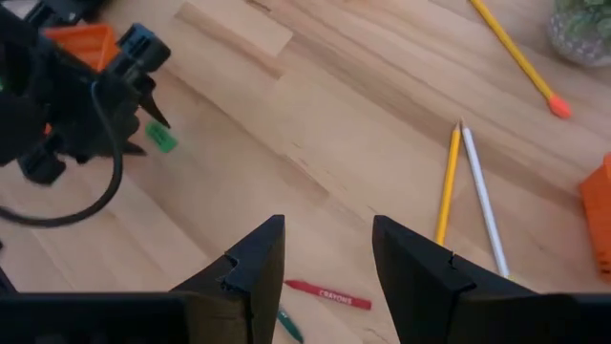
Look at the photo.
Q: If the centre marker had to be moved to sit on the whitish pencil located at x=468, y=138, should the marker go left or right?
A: Right.
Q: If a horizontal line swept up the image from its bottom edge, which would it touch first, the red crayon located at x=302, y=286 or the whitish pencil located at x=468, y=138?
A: The red crayon.
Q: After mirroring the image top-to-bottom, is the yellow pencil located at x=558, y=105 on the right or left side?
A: Right.
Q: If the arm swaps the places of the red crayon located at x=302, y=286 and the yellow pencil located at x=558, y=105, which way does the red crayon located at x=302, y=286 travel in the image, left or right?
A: Right.
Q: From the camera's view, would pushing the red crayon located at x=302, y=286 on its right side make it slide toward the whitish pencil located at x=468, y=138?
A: No.
